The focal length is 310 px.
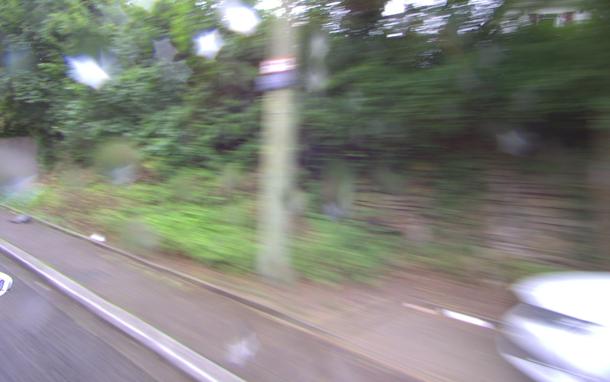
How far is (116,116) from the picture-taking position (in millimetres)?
9775

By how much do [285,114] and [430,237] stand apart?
3.58 m

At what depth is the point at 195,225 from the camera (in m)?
5.64

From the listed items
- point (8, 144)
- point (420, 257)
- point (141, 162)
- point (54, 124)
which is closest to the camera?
point (420, 257)

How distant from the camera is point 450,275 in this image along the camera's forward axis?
193 inches

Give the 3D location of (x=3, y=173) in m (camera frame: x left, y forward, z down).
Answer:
(14.88, 15.40, -1.24)

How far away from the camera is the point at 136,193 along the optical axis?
24.5 feet

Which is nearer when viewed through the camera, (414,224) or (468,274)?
(468,274)

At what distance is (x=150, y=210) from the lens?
6.37m

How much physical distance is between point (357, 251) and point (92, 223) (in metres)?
6.03

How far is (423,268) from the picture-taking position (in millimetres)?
5174

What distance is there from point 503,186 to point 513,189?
0.52 feet

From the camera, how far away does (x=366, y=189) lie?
257 inches

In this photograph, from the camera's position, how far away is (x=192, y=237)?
528cm

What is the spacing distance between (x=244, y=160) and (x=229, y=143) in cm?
226

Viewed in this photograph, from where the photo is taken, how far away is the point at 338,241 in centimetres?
489

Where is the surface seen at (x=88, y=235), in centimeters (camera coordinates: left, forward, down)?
(441, 634, 70)

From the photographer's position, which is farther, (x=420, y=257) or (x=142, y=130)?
(x=142, y=130)

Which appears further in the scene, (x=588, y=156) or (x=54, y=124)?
(x=54, y=124)

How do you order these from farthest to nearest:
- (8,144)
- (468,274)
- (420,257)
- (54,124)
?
1. (8,144)
2. (54,124)
3. (420,257)
4. (468,274)

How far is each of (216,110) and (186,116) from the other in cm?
77

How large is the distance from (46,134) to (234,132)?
11.7 m

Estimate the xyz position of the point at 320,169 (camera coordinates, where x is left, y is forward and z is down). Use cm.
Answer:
(-30, 686, -63)
